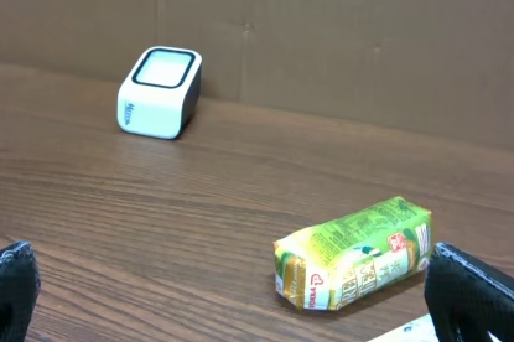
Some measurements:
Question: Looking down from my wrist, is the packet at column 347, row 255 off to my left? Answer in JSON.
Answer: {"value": false}

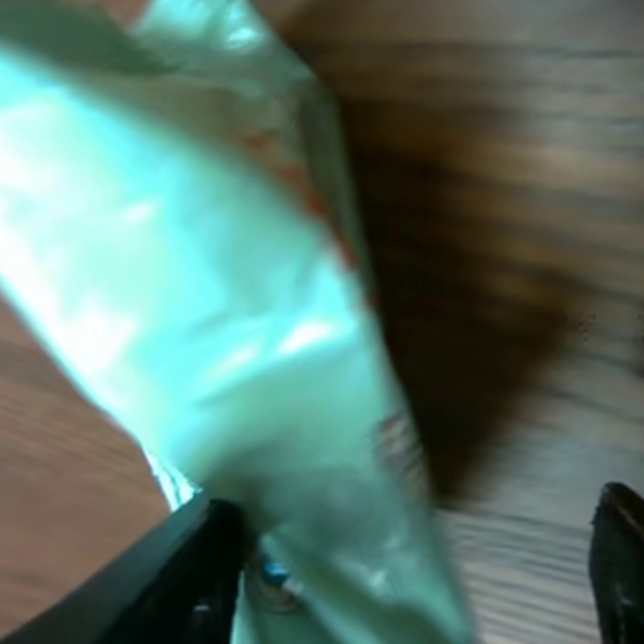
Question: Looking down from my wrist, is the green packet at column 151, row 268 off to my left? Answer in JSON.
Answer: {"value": true}

